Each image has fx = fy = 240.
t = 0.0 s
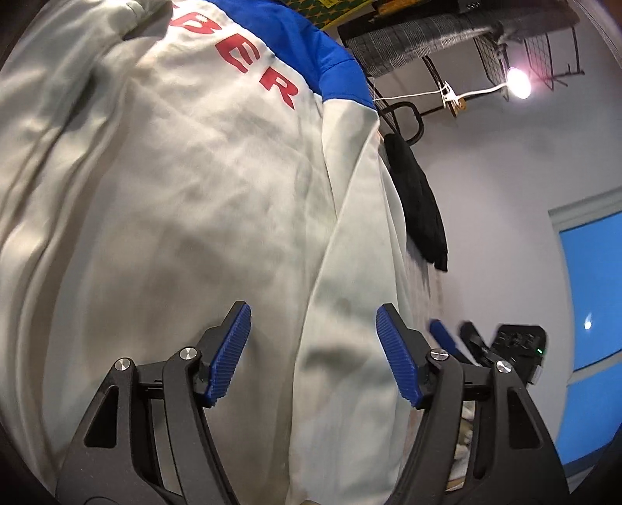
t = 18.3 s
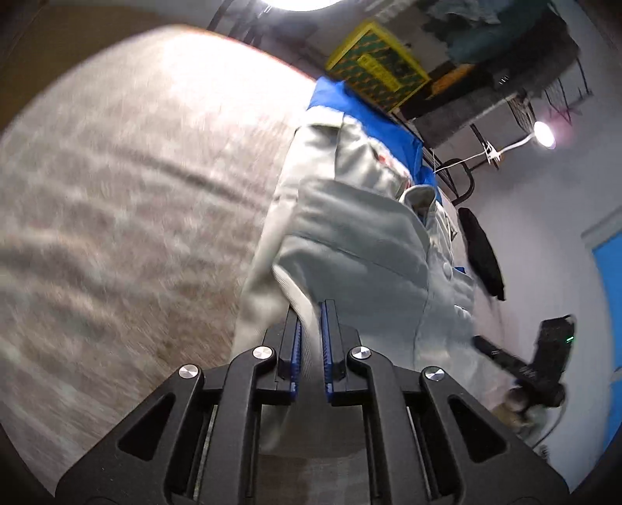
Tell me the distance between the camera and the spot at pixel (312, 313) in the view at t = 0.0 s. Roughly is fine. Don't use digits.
sixteen centimetres

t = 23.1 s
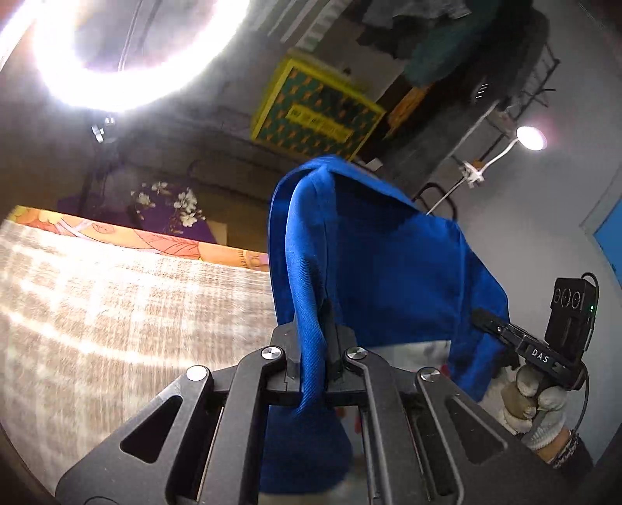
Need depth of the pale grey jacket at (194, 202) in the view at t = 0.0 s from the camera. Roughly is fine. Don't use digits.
twelve centimetres

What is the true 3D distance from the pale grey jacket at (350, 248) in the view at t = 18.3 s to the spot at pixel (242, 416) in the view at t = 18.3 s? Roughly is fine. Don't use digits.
twelve centimetres

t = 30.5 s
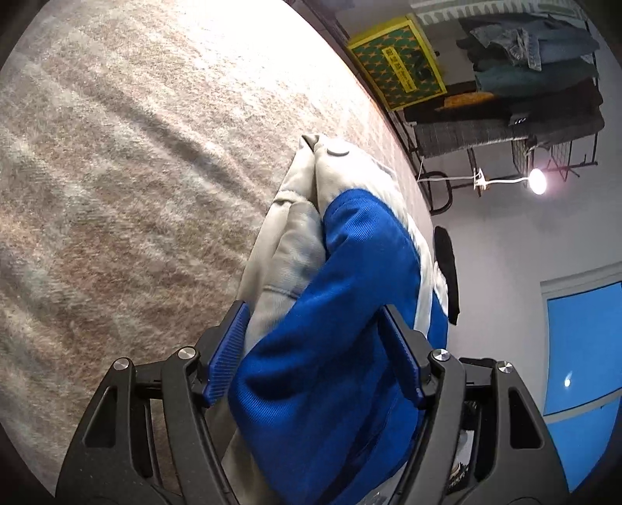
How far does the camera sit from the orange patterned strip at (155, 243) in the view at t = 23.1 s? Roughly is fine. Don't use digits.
twenty-one centimetres

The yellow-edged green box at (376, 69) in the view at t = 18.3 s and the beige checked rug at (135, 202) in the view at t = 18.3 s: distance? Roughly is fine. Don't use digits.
ninety-six centimetres

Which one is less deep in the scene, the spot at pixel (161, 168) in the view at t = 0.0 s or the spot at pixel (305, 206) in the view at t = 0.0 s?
the spot at pixel (161, 168) in the view at t = 0.0 s

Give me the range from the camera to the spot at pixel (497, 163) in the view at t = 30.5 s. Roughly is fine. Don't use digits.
one hundred twenty-three centimetres

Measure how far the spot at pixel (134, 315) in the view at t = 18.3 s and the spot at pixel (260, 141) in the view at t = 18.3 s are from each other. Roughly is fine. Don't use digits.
nineteen centimetres

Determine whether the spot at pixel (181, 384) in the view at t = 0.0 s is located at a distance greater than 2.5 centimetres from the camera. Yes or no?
yes

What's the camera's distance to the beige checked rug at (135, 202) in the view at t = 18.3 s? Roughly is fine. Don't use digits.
thirteen centimetres

